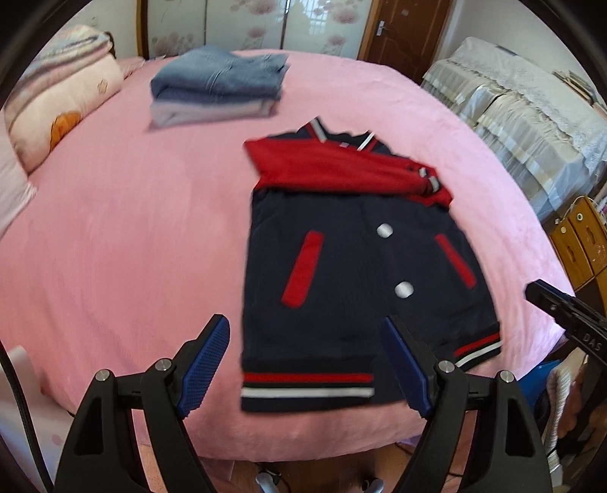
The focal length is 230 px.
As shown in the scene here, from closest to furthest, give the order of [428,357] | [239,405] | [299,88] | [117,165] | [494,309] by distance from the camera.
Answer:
1. [428,357]
2. [239,405]
3. [494,309]
4. [117,165]
5. [299,88]

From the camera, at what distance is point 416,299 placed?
8.57 inches

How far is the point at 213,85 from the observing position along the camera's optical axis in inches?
13.07

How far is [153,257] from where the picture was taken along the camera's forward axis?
0.21 metres

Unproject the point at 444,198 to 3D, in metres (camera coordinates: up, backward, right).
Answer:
(0.093, -0.313, 0.225)

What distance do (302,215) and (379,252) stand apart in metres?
0.10

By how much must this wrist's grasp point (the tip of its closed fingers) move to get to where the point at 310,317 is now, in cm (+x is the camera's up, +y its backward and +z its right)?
(-1.7, -6.8, 0.7)

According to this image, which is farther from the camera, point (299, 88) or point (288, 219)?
point (299, 88)

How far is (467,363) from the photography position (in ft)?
0.62

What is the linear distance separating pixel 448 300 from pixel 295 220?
19.7cm

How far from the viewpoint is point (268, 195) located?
26.8 centimetres

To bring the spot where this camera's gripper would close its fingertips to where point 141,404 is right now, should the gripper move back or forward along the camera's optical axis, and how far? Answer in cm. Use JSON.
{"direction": "back", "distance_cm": 7.6}

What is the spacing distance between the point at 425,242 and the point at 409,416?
0.662 ft

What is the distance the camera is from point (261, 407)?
0.15 m

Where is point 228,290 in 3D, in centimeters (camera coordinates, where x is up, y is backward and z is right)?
(-3.1, -21.1, -6.9)

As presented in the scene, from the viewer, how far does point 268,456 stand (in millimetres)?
148

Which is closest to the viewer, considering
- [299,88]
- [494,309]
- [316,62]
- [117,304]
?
[117,304]

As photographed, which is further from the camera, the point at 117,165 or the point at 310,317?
the point at 117,165

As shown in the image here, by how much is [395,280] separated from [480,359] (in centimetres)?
15.0

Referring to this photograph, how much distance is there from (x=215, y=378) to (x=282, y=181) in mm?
228

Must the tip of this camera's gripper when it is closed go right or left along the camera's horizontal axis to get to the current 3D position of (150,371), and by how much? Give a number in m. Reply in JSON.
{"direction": "left", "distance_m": 0.053}

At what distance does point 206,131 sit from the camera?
0.37m

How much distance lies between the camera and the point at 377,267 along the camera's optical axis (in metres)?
0.23

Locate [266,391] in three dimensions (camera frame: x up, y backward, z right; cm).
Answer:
(-10.4, -16.0, -2.8)

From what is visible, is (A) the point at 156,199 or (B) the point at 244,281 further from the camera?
(A) the point at 156,199

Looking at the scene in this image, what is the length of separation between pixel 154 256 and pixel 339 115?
1.534 feet

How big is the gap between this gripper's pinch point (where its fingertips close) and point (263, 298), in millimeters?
78
